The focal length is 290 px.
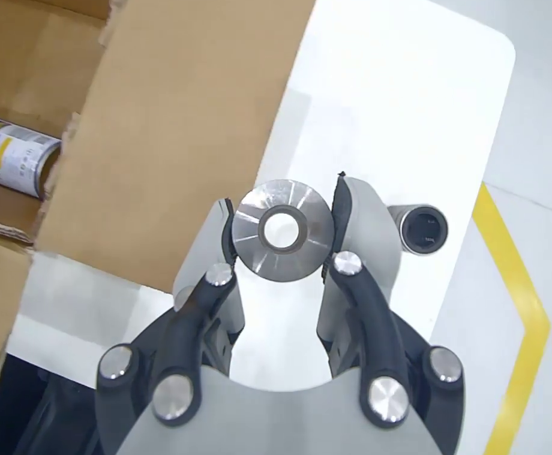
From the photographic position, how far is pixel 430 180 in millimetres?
336

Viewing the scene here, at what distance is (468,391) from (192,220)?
1.215 m

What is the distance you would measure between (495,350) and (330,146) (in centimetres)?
108.2

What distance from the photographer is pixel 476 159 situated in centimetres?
33.4

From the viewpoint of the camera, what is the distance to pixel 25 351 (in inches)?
13.54

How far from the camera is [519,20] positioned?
2.996ft

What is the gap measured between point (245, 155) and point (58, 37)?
1.108 feet

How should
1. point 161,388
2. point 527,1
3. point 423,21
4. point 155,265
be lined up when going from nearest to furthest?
1. point 161,388
2. point 155,265
3. point 423,21
4. point 527,1

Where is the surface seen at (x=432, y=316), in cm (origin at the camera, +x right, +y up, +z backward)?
(19.0, -11.0, -34.6)

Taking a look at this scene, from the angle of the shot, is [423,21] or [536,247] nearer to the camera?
[423,21]

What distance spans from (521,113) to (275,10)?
1.204m

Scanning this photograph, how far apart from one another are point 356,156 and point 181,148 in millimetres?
226

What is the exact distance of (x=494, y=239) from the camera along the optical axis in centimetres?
94.8

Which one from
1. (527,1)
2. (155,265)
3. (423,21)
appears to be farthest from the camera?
(527,1)

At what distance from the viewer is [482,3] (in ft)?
2.991

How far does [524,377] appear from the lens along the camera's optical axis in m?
0.967

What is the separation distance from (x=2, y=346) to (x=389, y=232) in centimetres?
23.7

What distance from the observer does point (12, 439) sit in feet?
2.059

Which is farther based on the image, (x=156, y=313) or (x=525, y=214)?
(x=525, y=214)

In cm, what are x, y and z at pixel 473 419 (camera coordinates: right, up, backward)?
(68.9, -68.1, -97.1)

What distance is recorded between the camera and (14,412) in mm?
634

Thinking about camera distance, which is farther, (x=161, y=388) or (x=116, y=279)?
(x=116, y=279)

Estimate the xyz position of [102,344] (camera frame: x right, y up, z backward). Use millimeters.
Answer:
(-201, -135, -347)
